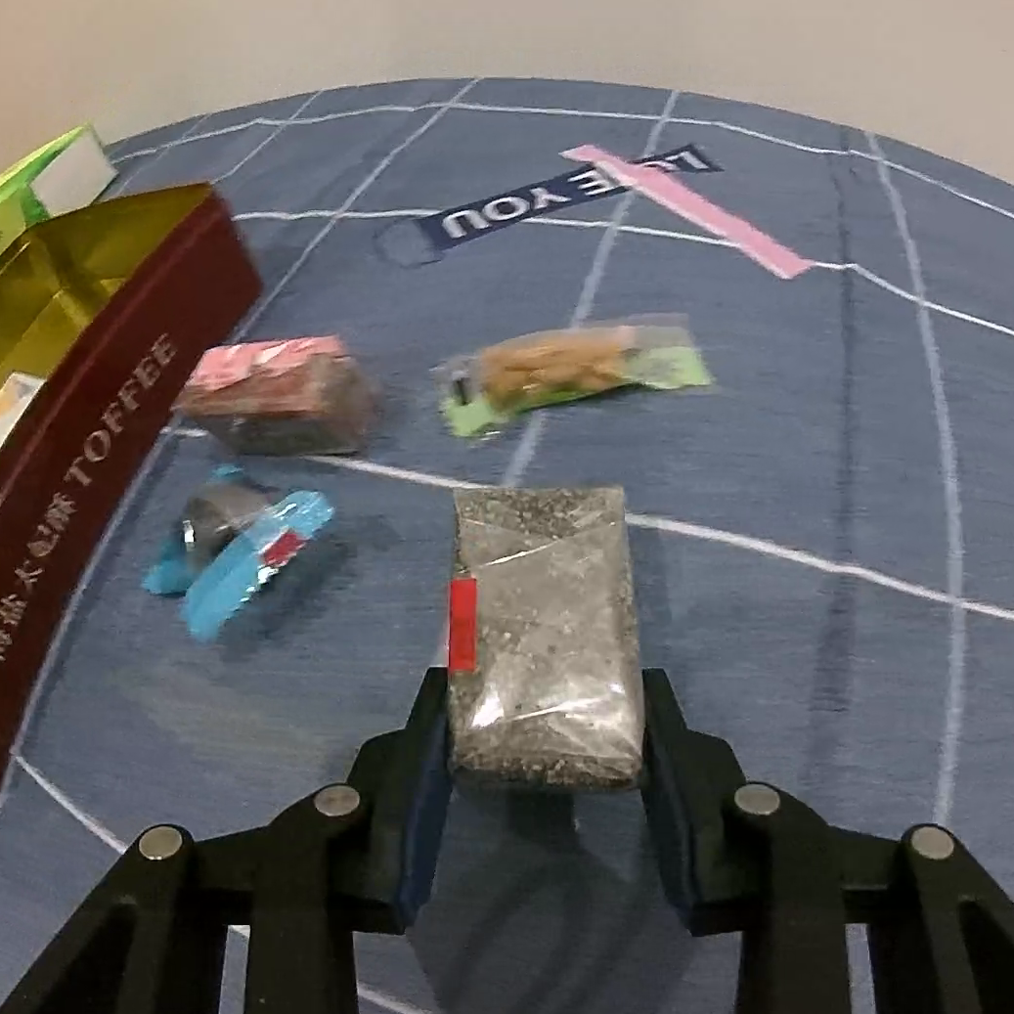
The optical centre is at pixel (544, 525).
Please provide the camera-relative position of the blue-wrapped snack as an (x, y, z) triple in inches, using the convention x right, y down, z forward. (-2.6, 0.2, 4.9)
